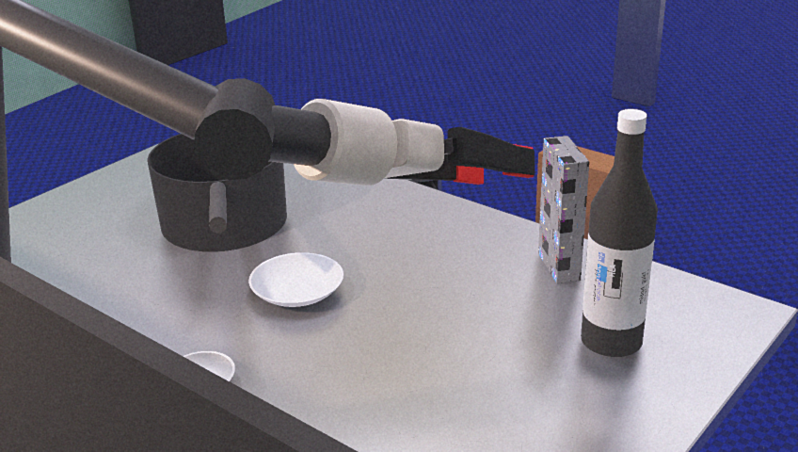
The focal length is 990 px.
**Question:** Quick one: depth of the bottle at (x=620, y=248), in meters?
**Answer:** 1.1 m

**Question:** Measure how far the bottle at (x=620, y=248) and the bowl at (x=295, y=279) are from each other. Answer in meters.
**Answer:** 0.5 m

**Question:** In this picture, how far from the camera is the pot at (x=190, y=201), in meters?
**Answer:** 1.4 m

